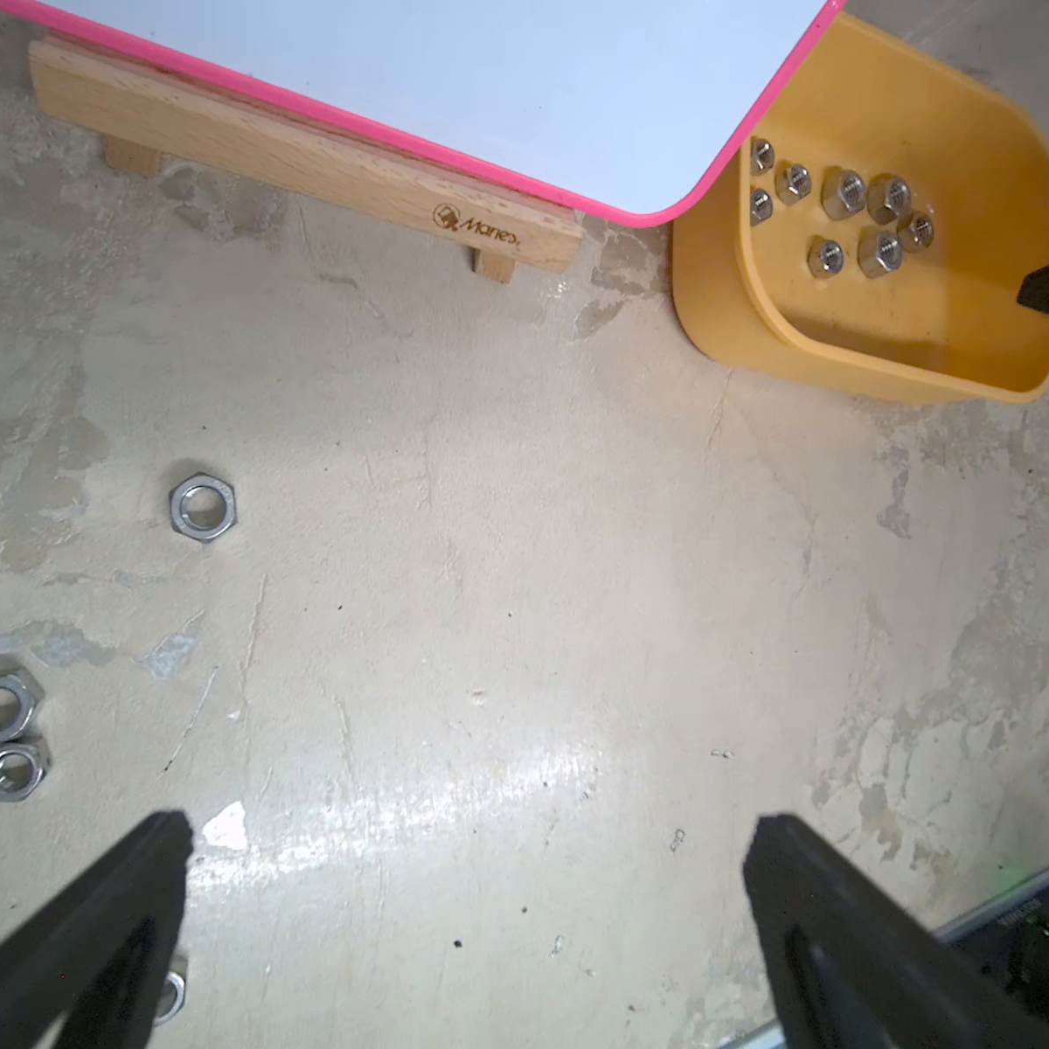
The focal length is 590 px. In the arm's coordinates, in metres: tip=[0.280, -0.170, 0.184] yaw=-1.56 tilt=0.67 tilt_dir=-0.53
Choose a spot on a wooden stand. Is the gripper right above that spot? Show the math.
Wooden stand: at (302, 156)
Where the gripper would land: (332, 672)
Offset right in the image ≈ -0.021 m
Offset up in the image ≈ 0.172 m
Image right, in the arm's axes = (cos(yaw), sin(yaw)) = (cos(-1.56), sin(-1.56)) = (0.011, -1.000)
Image up, in the arm's axes = (-sin(yaw), cos(yaw)) = (1.000, 0.011)
Move = offset right × image right + offset up × image up = -0.021 × (0.011, -1.000) + 0.172 × (1.000, 0.011) = (0.172, 0.023) m
Target = tip + move = (0.280, -0.170) + (0.172, 0.023) = (0.452, -0.147) m
Length of the move = √(0.172² + 0.023²) = 0.174 m
Lined up (within 0.02 m)? 0.174 ≥ 0.02, so no
